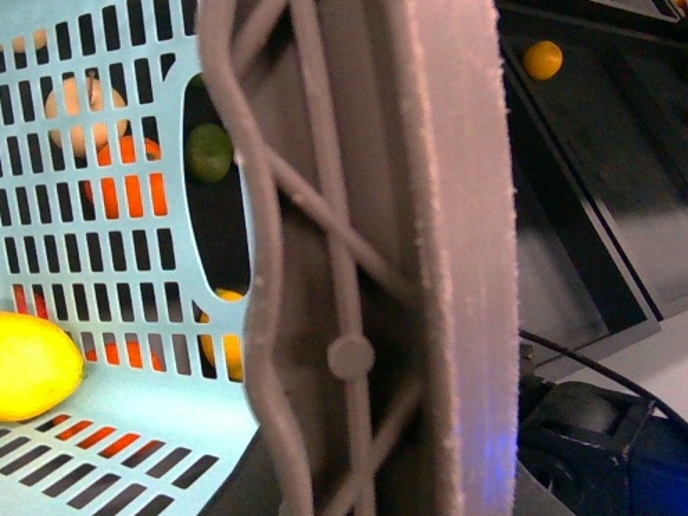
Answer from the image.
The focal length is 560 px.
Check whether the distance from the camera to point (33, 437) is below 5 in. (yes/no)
No
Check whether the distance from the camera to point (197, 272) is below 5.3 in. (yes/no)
No
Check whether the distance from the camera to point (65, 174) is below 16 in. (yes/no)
Yes
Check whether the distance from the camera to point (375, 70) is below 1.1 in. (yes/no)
No
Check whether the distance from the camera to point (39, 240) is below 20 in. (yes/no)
Yes
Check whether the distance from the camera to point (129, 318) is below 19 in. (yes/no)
Yes
